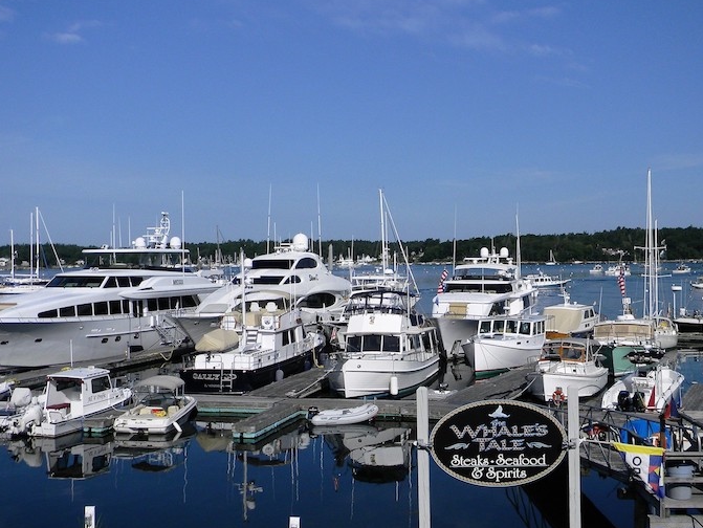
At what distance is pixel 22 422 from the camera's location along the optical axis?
22.2 m

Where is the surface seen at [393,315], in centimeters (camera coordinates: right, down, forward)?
(162, 201, 2824)

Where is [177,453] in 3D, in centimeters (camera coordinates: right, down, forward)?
(-507, 551, 2134)

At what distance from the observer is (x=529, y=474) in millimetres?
8635

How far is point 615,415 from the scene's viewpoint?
20.2m

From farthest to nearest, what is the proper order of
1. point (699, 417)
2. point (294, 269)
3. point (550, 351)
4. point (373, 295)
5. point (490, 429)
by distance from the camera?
1. point (294, 269)
2. point (373, 295)
3. point (550, 351)
4. point (699, 417)
5. point (490, 429)

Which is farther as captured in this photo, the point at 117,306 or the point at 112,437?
the point at 117,306

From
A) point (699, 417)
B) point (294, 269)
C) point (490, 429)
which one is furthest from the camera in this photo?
point (294, 269)

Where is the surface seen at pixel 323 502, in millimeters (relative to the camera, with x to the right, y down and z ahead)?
(-654, 5524, 16916)

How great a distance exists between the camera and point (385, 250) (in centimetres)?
4650

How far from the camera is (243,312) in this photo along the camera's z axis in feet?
99.4

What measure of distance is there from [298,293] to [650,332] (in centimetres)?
1953

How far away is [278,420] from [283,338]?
30.3 ft

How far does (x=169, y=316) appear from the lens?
39.4 meters

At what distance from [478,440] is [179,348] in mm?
33495

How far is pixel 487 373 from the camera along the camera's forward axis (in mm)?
31014

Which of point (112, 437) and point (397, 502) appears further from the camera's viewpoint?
point (112, 437)

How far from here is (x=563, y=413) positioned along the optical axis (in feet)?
50.7

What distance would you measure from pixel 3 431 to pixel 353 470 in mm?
11337

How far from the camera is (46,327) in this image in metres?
34.0

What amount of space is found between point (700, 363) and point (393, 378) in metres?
22.1

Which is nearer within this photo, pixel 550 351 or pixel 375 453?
pixel 375 453

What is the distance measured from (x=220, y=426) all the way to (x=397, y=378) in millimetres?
6739
